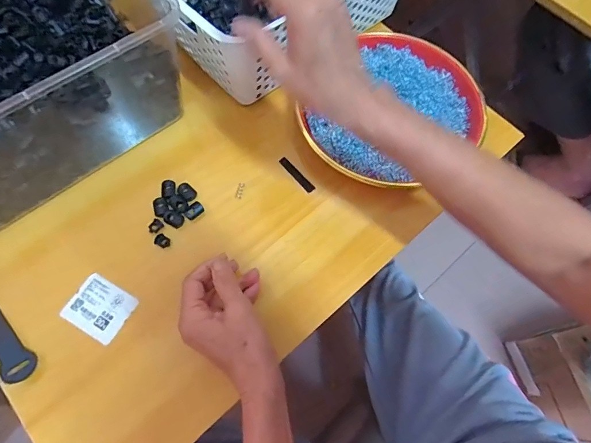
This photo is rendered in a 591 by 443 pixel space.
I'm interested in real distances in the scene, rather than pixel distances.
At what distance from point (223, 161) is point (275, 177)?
0.063 metres

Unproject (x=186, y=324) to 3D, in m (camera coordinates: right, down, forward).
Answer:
(-0.090, 0.085, 0.318)

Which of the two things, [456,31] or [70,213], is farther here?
[456,31]

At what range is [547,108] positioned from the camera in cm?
83.3

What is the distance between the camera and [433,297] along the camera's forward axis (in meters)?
0.928

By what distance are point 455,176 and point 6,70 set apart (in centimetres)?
48.6

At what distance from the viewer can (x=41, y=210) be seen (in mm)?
416

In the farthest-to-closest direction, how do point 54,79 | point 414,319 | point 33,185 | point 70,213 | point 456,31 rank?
point 456,31
point 414,319
point 70,213
point 33,185
point 54,79

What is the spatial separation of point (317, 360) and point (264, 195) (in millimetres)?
547

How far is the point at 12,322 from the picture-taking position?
0.368m

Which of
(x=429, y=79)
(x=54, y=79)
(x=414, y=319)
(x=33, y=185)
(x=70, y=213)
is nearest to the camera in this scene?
(x=54, y=79)

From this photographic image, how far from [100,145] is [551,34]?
74.1 centimetres

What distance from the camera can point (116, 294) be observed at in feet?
1.255

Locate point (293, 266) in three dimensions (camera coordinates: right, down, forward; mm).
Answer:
(-2, 46, 398)

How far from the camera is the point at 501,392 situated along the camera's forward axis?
47.6 cm

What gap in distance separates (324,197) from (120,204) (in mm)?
220

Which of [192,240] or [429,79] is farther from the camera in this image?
[429,79]

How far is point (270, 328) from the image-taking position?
0.372 meters

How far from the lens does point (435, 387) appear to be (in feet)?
1.652

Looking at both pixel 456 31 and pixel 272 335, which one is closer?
pixel 272 335

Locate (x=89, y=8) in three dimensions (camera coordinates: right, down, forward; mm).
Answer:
(-246, -255, 463)

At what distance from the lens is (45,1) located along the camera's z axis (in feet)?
1.492

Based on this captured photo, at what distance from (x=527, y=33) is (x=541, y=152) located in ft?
1.019
